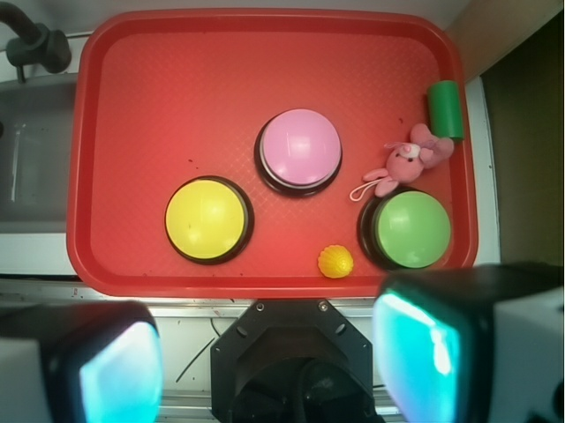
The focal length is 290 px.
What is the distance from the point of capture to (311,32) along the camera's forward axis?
32.2 cm

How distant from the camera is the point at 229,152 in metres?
0.309

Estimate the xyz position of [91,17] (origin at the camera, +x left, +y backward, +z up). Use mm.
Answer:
(210, -318, 236)

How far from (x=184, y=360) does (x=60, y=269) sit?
0.169 meters

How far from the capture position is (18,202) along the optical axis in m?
0.314

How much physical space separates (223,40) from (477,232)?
340 millimetres

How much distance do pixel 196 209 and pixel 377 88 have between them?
0.237m

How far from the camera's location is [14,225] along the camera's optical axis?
0.312m

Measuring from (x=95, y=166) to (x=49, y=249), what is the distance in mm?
107

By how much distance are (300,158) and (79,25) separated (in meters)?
0.317

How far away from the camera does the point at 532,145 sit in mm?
265

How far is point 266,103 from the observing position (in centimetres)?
31.4

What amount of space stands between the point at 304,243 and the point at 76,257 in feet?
0.765

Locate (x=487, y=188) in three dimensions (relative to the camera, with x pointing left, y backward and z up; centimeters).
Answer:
(-24.5, -31.0, 3.1)

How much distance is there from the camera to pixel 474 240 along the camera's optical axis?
0.923 ft

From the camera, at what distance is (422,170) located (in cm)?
27.9

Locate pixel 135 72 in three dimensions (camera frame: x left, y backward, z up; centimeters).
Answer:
(14.9, -31.7, 16.1)

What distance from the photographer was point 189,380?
0.295 metres
